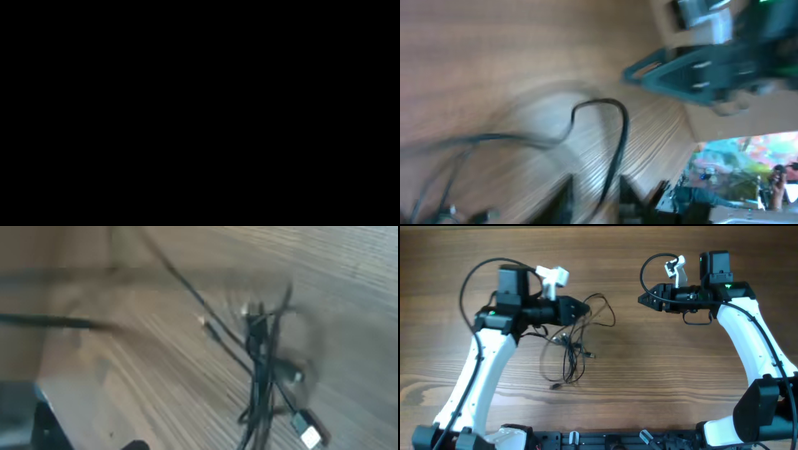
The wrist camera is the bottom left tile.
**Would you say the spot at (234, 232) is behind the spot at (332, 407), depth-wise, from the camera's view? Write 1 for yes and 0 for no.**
1

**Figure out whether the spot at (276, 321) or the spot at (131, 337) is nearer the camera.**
the spot at (276, 321)

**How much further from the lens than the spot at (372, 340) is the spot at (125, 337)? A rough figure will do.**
around 348 millimetres

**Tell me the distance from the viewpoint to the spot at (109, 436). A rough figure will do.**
around 684 millimetres

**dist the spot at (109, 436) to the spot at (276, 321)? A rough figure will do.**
around 381 millimetres

